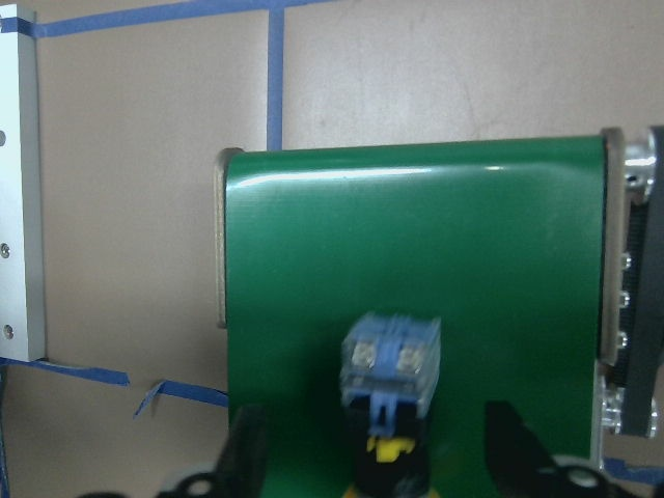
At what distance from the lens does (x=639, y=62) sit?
21.7 cm

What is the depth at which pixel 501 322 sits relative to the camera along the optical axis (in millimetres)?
179

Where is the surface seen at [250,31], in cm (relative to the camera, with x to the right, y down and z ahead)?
(-4.9, -12.8, 28.1)

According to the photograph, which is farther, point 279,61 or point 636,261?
point 279,61

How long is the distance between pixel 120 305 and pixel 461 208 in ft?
0.828

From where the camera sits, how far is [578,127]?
8.97 inches

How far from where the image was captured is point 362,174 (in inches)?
7.59

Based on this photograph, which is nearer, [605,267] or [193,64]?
[605,267]

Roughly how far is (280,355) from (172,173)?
158 mm

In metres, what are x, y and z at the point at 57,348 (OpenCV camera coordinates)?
(-0.205, 0.072, 0.355)

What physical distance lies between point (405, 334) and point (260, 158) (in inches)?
3.84

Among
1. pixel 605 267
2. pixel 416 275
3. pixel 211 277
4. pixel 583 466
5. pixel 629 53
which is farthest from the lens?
pixel 211 277

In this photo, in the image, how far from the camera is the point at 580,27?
0.224 m

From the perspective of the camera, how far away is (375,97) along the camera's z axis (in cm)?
26.0

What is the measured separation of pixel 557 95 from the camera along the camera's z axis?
23.0cm

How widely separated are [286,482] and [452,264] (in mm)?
123

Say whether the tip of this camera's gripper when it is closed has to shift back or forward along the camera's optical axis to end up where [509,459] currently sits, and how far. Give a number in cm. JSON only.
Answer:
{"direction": "back", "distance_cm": 3.3}

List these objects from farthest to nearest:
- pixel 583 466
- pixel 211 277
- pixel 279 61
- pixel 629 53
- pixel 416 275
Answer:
pixel 211 277, pixel 279 61, pixel 629 53, pixel 416 275, pixel 583 466

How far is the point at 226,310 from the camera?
216mm

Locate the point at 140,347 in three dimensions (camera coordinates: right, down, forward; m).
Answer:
(-0.133, 0.066, 0.329)

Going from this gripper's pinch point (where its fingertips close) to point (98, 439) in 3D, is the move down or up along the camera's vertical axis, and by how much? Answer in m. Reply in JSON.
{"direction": "down", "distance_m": 0.080}

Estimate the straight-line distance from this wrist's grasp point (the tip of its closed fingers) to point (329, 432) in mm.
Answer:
52

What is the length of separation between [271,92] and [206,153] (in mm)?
56

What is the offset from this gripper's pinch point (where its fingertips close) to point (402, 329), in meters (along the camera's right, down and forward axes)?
(0.013, -0.028, 0.023)

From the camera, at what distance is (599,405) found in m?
0.171

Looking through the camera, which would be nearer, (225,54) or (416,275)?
(416,275)

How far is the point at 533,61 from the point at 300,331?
170 millimetres
